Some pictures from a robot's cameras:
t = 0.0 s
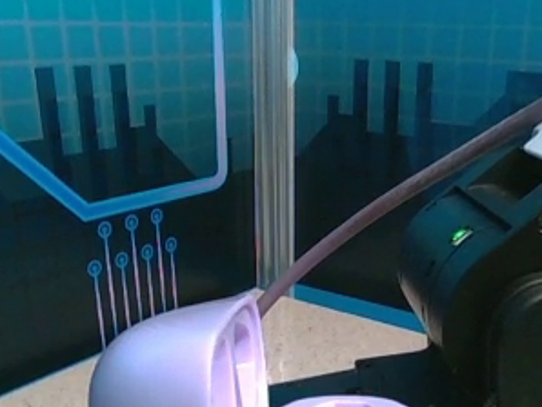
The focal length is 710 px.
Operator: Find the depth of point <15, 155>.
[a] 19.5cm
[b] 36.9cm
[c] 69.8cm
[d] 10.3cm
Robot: [c]
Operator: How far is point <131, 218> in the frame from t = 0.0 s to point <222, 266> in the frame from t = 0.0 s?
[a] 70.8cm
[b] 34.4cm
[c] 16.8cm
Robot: [c]
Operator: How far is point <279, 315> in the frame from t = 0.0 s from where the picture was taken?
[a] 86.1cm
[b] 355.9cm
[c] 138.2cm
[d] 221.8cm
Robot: [a]
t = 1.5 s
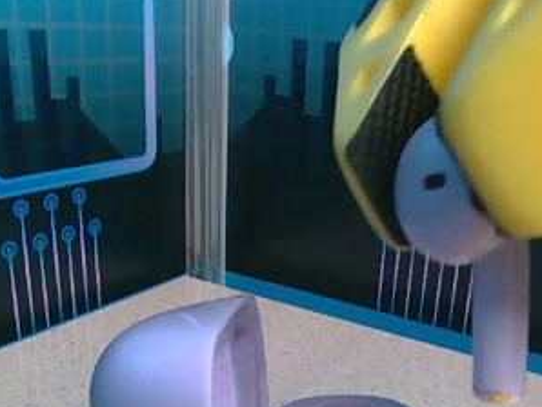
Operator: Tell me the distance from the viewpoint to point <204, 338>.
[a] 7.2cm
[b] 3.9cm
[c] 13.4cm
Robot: [a]
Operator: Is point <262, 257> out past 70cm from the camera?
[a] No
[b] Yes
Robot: [b]
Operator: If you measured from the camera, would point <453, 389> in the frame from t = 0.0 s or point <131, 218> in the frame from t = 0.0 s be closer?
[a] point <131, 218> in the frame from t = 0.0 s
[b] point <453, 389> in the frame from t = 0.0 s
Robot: [b]
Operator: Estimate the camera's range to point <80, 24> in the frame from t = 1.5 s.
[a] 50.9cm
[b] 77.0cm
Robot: [b]
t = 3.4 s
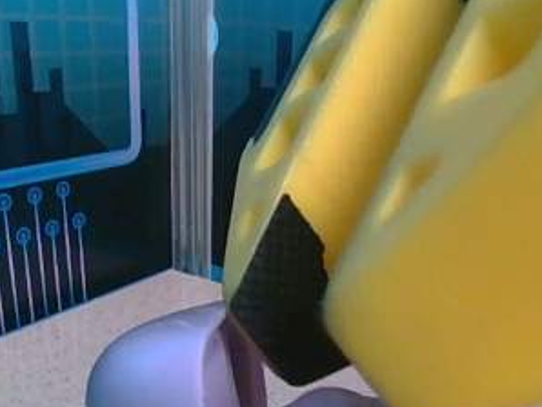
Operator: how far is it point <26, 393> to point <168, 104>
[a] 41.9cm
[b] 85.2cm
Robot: [a]
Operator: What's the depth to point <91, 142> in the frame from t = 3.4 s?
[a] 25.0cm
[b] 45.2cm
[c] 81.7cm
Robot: [c]
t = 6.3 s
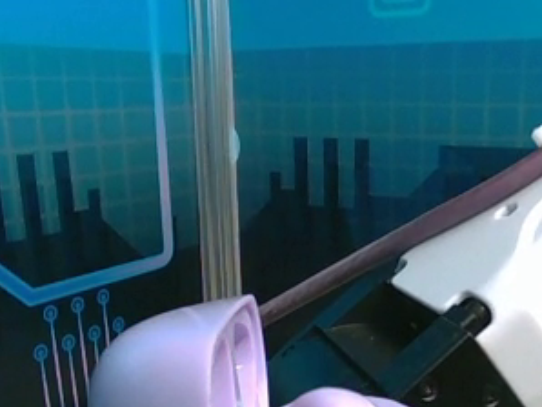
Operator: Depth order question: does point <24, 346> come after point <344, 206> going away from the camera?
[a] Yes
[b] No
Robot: [b]
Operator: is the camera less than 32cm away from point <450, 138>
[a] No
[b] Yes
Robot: [a]
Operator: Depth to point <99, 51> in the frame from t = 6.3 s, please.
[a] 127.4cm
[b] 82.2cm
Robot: [b]
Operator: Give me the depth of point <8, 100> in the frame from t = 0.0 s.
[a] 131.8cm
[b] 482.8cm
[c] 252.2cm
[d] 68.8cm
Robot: [d]
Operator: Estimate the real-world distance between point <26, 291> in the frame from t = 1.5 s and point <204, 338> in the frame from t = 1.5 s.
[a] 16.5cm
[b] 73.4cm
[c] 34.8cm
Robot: [b]
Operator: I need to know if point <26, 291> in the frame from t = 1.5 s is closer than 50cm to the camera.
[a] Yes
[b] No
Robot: [b]
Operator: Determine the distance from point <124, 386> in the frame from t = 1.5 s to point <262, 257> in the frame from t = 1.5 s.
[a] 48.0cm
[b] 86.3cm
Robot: [b]
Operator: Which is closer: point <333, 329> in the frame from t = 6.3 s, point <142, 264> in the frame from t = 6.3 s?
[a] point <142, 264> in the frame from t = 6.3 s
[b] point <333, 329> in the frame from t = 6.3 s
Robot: [b]
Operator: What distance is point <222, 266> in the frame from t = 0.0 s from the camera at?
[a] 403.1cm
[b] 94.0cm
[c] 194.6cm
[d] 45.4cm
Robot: [b]
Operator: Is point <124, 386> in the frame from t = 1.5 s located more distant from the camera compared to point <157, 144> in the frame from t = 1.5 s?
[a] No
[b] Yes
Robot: [a]
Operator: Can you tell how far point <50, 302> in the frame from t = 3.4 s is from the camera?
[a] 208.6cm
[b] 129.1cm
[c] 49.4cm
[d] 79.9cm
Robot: [d]
